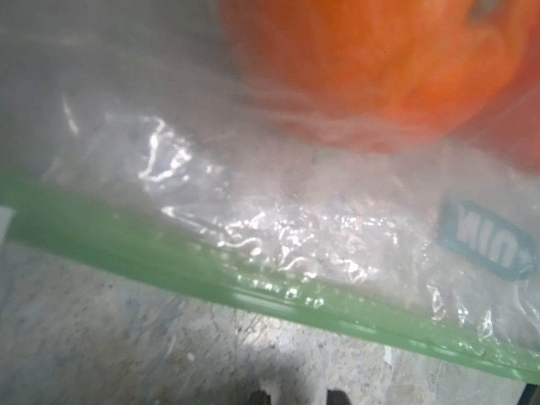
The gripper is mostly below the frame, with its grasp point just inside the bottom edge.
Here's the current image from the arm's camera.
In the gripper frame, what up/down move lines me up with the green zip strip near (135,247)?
Move 4.4 cm up.

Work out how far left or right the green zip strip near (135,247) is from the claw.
4.2 cm to the left, more or less.

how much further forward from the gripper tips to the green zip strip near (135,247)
That'd be 0.9 cm.

